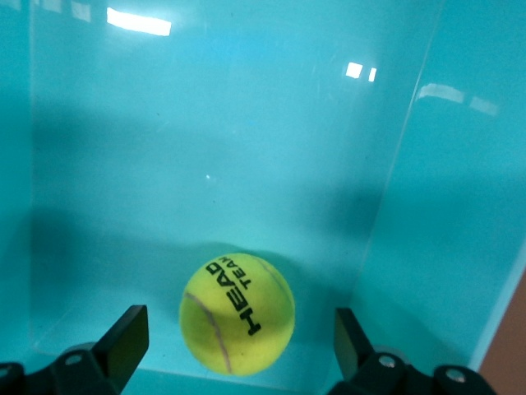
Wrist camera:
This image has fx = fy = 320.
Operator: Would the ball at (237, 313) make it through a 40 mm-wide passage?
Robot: no
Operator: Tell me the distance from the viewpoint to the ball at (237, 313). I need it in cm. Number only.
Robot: 15.4
